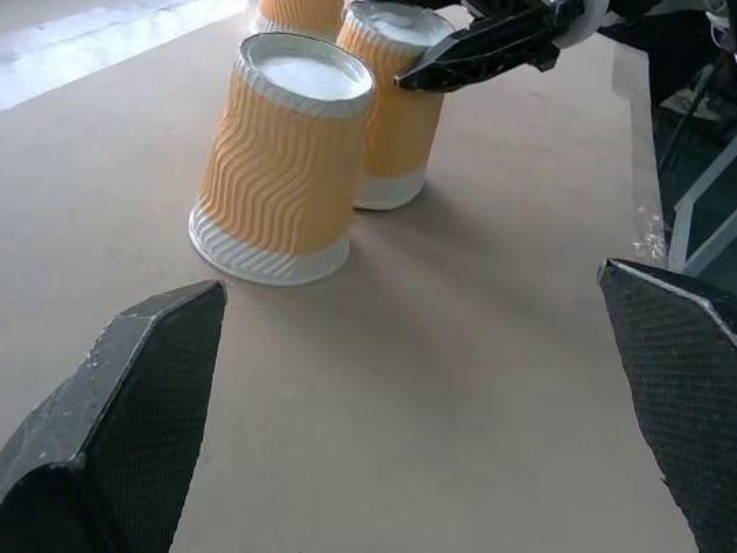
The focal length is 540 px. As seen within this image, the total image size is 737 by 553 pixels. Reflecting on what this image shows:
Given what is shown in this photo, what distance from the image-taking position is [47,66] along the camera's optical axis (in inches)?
11.47

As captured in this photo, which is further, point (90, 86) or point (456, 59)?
point (90, 86)

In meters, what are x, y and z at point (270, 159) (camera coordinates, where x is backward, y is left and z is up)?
(-0.194, 0.035, 0.042)

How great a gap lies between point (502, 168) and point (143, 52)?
0.782 ft

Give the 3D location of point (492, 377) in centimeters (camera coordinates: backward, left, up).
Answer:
(-22.2, -5.0, -4.1)

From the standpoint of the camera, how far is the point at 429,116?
264 millimetres

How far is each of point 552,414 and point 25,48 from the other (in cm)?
33.3

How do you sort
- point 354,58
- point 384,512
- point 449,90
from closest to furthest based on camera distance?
point 384,512
point 354,58
point 449,90

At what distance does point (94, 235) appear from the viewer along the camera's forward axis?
8.49 inches

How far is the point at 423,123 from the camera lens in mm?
263

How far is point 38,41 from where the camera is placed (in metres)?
0.306

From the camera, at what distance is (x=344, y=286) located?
23.7 centimetres

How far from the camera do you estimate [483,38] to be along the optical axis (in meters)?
0.230

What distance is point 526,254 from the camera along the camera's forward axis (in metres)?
0.292

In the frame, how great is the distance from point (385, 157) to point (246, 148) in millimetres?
88

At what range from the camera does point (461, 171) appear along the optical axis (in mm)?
336

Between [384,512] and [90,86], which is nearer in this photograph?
[384,512]

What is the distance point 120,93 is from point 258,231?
148mm

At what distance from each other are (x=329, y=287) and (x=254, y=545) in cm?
10.9

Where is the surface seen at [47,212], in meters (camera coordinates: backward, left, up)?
(-0.217, 0.130, 0.026)

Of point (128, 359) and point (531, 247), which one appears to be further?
point (531, 247)

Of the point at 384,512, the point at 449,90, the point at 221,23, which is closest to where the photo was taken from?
the point at 384,512

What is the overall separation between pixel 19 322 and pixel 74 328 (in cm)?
1.7
